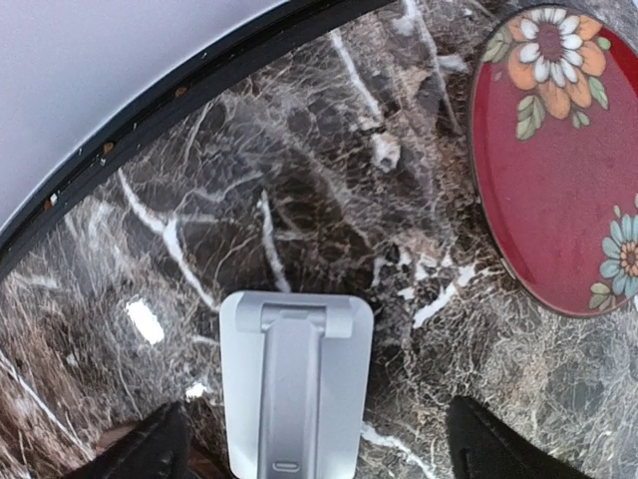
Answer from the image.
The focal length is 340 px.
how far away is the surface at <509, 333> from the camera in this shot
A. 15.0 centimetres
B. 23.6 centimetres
A
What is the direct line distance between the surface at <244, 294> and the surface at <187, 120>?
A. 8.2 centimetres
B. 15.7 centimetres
A
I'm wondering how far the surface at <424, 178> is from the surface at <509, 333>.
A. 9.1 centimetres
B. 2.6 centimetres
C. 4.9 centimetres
A
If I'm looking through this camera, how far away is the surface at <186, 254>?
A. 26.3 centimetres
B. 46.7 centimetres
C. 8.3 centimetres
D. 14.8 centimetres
D
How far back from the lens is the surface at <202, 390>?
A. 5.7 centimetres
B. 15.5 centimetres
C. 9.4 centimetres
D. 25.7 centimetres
B
